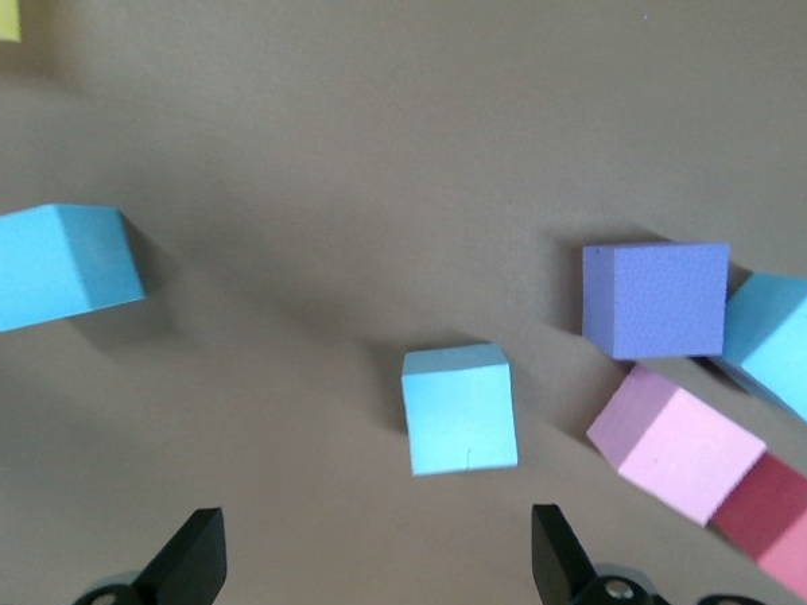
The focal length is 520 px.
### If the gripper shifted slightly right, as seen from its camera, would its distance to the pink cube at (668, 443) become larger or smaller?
Smaller.

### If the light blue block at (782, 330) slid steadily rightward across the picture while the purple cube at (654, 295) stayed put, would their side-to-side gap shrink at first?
No.

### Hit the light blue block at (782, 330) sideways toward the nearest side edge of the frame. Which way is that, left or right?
Right.

